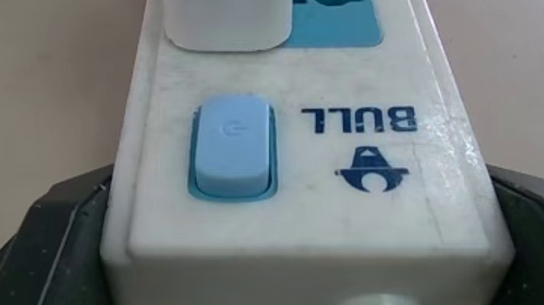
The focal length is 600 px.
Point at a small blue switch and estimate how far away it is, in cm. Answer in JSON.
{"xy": [231, 130], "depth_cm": 9.0}
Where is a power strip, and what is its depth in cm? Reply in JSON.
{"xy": [380, 230], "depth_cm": 8.1}
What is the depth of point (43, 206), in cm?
8.2
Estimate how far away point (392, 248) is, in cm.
8.0
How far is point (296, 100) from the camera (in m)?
0.10
